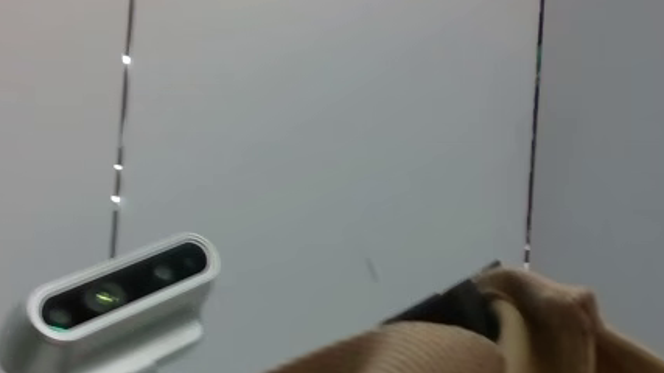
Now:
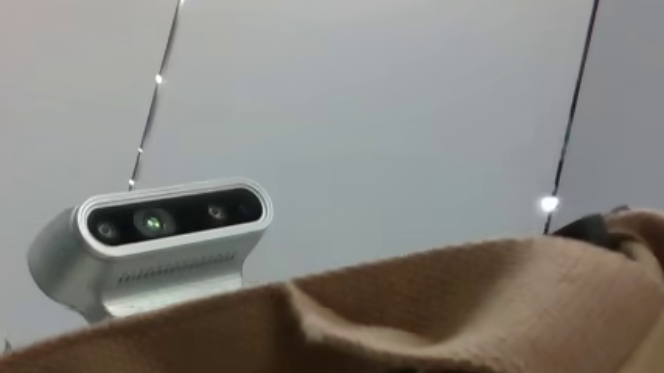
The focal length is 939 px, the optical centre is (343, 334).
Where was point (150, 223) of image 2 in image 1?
[100, 298]
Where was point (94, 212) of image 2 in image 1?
[45, 303]
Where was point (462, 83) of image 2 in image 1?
[419, 46]
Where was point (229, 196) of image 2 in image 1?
[174, 254]
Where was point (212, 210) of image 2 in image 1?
[158, 272]
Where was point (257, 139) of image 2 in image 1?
[225, 142]
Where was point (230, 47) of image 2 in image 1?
[183, 57]
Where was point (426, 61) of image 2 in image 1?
[379, 31]
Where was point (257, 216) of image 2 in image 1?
[203, 267]
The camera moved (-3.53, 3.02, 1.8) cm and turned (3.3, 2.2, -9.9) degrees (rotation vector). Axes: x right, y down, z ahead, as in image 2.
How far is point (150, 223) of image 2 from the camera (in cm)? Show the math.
Same point in image 1: (100, 298)
Lens distortion: small
Without the rotation = (100, 298) rotated by (-3.3, -2.2, 9.9) degrees = (67, 307)
Parallax in y = 307 - 223 = 84 px
Pixels from centre = 307 - 334 = -27 px
Depth = (focal length × move down - pixels from centre × move ahead) / parallax = (939 × 3.02 - (-27) × 1.8) / 84 = (2835.78 - (-48.6)) / 84 = 2884.38 / 84 = 34.3 cm
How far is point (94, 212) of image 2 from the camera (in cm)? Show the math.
Same point in image 1: (45, 303)
Lens distortion: small
Without the rotation = (45, 303) rotated by (-3.3, -2.2, 9.9) degrees = (11, 302)
Parallax in y = 302 - 212 = 90 px
Pixels from centre = 302 - 334 = -32 px
Depth = (focal length × move down - pixels from centre × move ahead) / parallax = (939 × 3.02 - (-32) × 1.8) / 90 = (2835.78 - (-57.6)) / 90 = 2893.38 / 90 = 32.1 cm
